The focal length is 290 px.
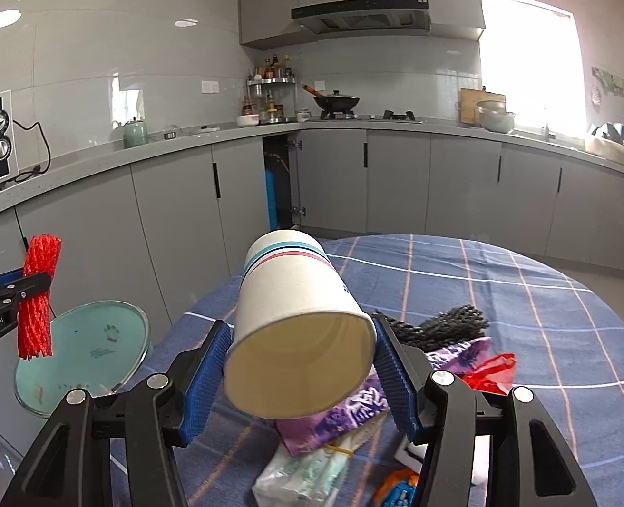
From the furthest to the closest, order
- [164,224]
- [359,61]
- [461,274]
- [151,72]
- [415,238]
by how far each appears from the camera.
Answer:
[359,61], [151,72], [164,224], [415,238], [461,274]

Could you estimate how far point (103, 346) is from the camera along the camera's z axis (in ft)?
1.198

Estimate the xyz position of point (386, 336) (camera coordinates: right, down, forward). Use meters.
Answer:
(0.027, 0.029, 0.100)

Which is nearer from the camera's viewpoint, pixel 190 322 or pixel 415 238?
pixel 190 322

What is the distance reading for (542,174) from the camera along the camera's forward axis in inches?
49.72

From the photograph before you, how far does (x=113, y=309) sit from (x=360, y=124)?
1.586 metres

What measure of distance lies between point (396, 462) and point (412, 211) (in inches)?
66.12

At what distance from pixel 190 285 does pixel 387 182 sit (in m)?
1.230

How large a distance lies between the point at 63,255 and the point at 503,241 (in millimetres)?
2068

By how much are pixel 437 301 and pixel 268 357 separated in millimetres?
279

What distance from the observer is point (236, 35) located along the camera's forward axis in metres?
1.722

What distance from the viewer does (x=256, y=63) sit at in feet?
6.658

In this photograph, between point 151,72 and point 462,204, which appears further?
point 462,204

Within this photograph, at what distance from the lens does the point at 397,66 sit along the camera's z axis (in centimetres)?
178.6

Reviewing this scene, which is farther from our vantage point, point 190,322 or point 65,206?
point 65,206

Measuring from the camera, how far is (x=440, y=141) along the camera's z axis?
145.1 centimetres

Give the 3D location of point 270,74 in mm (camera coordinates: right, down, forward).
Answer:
(-304, -1389, 1967)

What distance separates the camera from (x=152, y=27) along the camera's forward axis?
108.7 cm

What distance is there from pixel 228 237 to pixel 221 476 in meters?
1.192

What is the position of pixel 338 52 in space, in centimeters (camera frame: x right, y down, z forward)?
(22.6, -155.5, 188.3)

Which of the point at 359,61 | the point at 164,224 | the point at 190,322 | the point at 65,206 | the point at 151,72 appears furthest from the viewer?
the point at 359,61

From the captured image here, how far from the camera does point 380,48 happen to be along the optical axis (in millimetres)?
1765

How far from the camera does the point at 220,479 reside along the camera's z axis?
0.141 m
